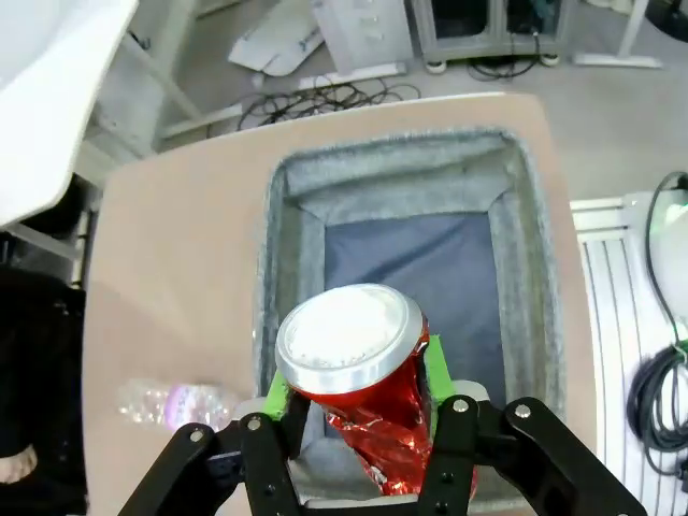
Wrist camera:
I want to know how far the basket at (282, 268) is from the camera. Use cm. Roughly 34.1 cm.
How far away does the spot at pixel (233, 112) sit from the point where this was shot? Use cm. Somewhere near 158.8 cm.
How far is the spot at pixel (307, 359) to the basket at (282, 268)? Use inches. Straight line: 9.0 in.
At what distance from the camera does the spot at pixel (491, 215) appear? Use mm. About 346 mm.
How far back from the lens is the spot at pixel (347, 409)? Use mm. Approximately 121 mm.
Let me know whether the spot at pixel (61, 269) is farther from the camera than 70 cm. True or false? True.
